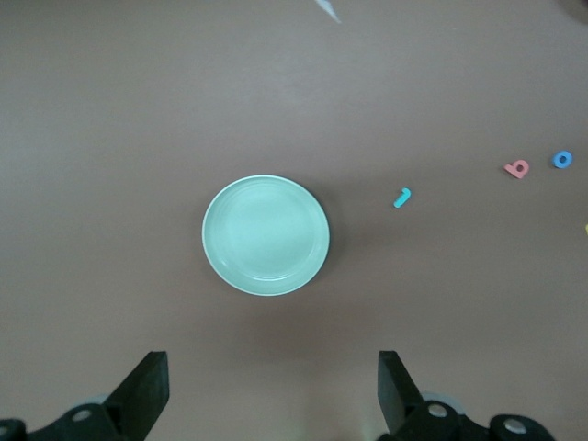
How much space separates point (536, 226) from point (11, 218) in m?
0.854

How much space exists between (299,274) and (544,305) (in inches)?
16.49

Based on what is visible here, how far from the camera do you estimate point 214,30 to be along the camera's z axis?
502mm

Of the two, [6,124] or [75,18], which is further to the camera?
[6,124]

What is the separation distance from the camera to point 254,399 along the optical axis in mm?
664

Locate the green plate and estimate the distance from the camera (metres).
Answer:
(265, 235), 0.573 metres

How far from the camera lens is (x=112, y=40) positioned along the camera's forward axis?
510mm

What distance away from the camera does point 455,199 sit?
1.820 feet

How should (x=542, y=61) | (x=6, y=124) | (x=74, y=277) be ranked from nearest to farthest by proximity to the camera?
(x=542, y=61) < (x=6, y=124) < (x=74, y=277)

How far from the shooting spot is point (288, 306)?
61.2 centimetres

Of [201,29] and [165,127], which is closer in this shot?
[201,29]

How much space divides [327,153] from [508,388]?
0.535 m

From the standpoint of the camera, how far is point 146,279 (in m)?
0.607

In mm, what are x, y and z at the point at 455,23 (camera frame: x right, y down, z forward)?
(220, -280, 491)

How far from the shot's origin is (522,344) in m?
0.616

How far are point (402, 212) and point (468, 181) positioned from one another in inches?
4.29

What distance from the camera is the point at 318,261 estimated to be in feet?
1.852

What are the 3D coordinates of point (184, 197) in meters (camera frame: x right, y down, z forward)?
(-0.180, -0.042, 0.567)
